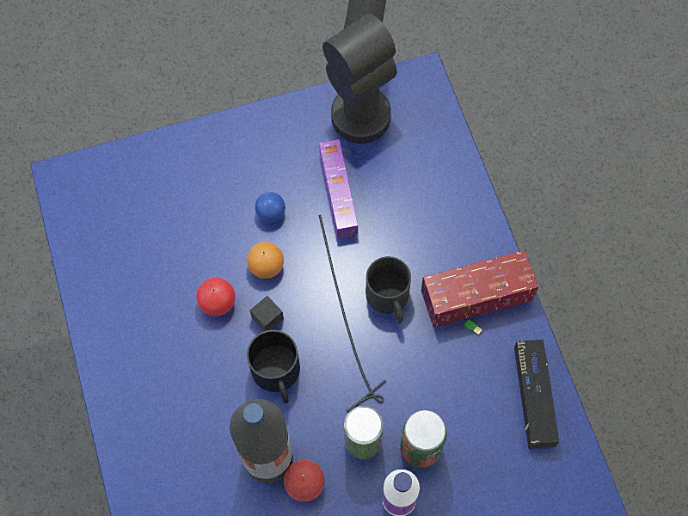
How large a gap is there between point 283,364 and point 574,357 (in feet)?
3.555

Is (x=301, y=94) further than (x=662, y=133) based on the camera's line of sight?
No

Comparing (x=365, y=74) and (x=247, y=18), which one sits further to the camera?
(x=247, y=18)

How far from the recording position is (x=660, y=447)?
2.749 m

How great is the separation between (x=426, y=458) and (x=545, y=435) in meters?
0.223

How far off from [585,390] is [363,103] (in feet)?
3.635

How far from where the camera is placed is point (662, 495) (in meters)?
2.703

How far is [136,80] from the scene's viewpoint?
3178 mm

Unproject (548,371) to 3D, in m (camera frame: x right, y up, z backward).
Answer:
(0.365, -0.204, -1.974)

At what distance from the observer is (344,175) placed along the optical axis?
212.0cm

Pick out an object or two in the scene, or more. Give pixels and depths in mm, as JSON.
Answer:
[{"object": "mug", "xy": [273, 361], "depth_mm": 2022}, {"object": "ball", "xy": [270, 206], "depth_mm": 2086}]

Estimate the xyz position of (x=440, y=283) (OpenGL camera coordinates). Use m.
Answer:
(0.176, -0.046, -2.009)

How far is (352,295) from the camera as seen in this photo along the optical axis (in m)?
2.075

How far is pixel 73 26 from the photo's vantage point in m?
3.252

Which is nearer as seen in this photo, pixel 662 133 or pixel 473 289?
pixel 473 289

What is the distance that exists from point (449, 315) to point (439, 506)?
0.342 meters

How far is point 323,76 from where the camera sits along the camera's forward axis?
317.6 cm

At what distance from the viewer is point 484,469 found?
1945 millimetres
